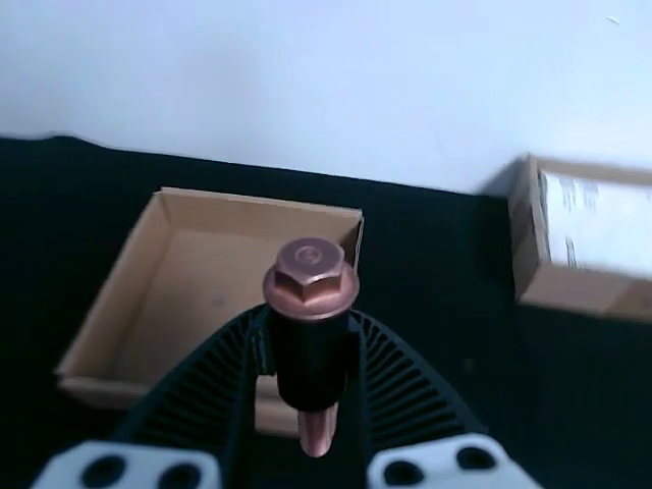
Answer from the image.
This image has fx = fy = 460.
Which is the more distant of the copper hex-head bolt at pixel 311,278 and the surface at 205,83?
the surface at 205,83
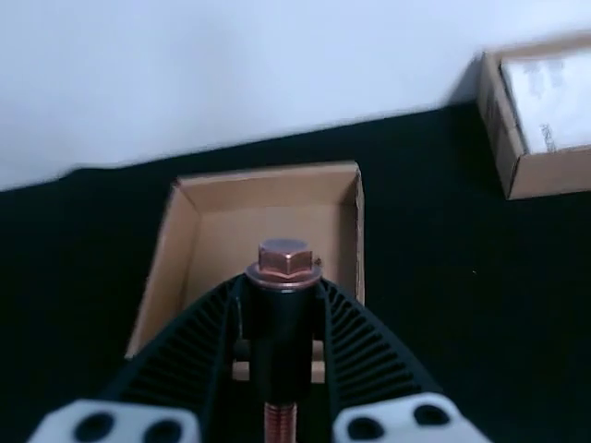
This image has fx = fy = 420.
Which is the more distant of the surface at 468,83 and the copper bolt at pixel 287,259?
the surface at 468,83
